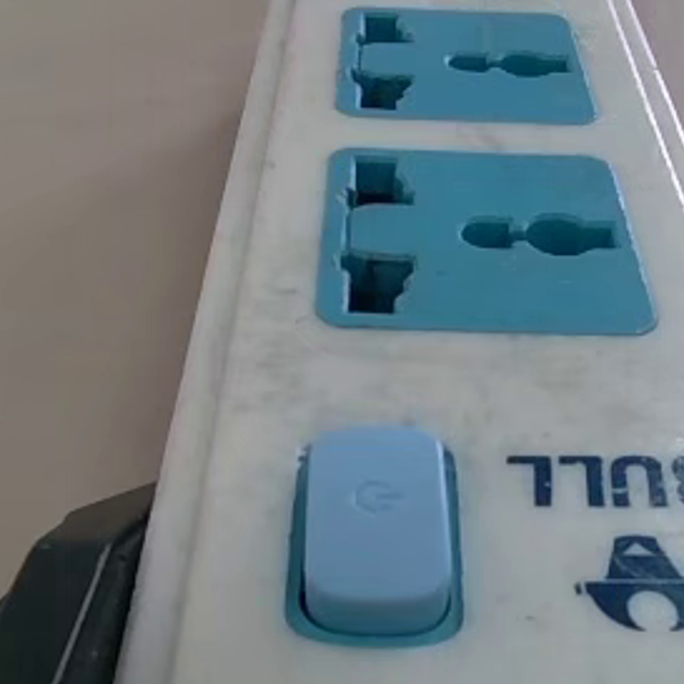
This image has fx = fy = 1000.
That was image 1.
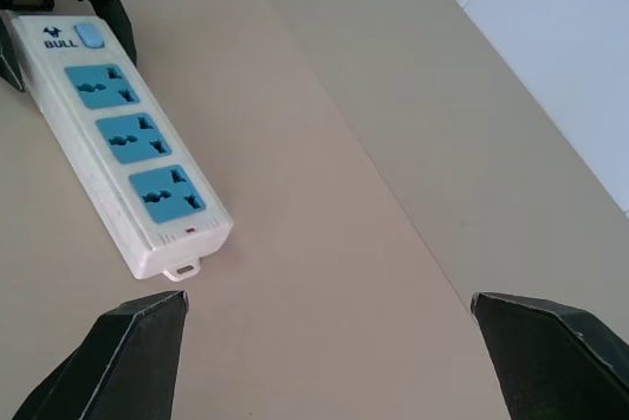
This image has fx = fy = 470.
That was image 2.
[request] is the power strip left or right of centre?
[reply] Left
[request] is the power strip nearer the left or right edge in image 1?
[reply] Right
